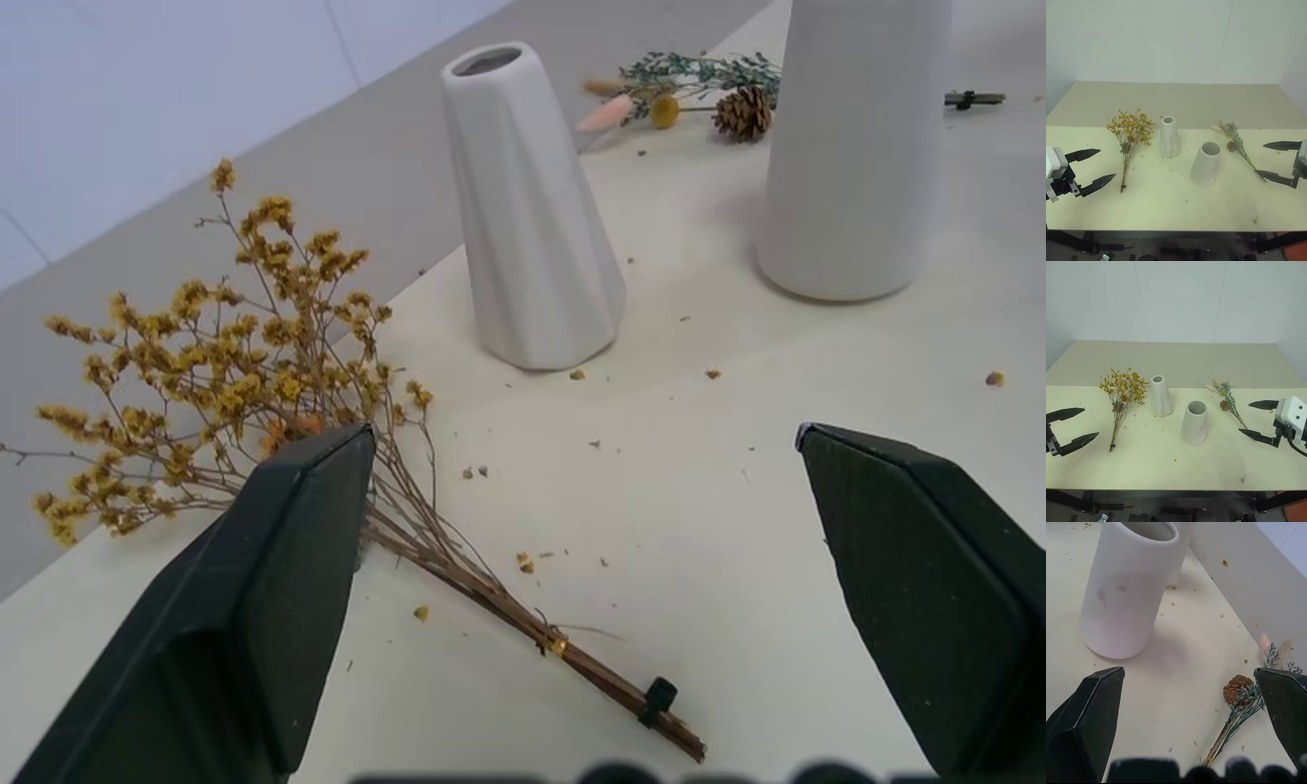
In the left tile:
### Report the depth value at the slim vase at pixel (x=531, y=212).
Its depth is about 10.7 inches.

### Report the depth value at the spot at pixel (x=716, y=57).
Its depth is about 22.2 inches.

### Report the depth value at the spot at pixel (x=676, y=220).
Its depth is about 15.7 inches.

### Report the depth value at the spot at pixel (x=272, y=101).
Its depth is about 26.7 inches.

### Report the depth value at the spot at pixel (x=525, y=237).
Its depth is about 10.9 inches.

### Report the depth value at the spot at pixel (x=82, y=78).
Its depth is about 21.4 inches.

